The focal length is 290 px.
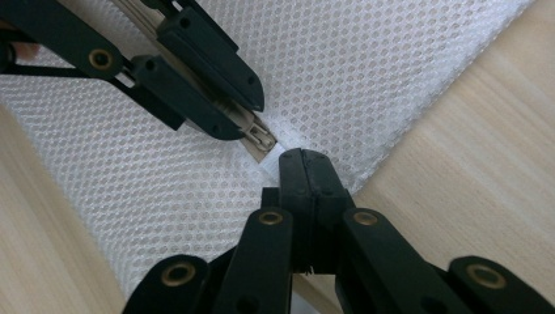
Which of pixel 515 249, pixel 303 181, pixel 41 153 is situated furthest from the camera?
pixel 41 153

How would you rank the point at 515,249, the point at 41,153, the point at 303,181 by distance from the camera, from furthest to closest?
the point at 41,153
the point at 515,249
the point at 303,181

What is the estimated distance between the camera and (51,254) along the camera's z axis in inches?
4.91

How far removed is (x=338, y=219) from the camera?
7.0 centimetres

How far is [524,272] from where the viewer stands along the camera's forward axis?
0.098 metres

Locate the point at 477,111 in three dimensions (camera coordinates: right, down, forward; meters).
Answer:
(0.077, -0.017, 0.109)

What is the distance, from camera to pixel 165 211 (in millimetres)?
104

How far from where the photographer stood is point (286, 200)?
7.1 centimetres

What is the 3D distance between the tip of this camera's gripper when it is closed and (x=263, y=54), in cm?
5.1

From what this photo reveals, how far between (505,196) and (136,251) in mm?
135

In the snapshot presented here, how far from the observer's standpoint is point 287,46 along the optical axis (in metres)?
0.112

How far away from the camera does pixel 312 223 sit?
0.071 m

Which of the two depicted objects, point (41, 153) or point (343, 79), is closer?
point (343, 79)

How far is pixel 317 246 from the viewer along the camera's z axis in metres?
0.072

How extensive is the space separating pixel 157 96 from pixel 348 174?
66mm

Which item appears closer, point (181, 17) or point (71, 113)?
point (181, 17)

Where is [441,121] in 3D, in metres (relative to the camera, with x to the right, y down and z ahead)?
(0.064, -0.014, 0.110)

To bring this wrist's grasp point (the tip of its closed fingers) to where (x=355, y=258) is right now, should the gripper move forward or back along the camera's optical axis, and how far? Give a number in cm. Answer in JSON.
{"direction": "back", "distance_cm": 5.5}

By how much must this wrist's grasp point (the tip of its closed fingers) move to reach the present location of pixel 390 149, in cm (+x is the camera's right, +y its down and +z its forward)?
(3.4, -0.9, -0.6)

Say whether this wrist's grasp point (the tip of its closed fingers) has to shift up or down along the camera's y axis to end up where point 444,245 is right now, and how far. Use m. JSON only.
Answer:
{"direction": "down", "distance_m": 0.026}

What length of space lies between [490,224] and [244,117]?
0.098m

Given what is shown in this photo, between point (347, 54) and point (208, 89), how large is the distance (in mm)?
54

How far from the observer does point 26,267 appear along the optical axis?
125mm

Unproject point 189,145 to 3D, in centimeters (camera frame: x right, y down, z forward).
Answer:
(-3.3, -0.4, 10.5)

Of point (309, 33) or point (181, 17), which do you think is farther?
point (309, 33)

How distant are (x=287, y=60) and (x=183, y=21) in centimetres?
4.0

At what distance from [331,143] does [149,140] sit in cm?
6.8
